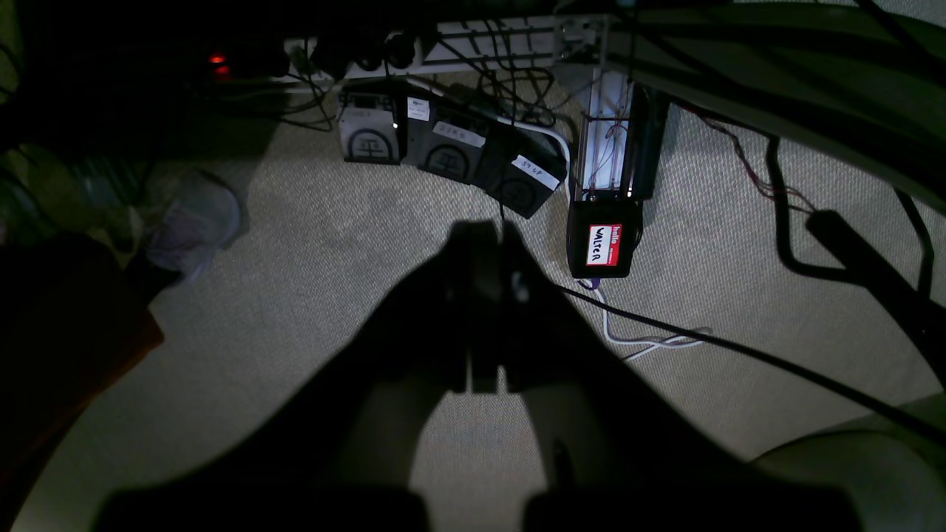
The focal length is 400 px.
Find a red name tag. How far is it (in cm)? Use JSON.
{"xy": [603, 242], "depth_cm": 63.2}
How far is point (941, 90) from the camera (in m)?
0.146
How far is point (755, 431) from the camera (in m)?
1.062
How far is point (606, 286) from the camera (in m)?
0.835
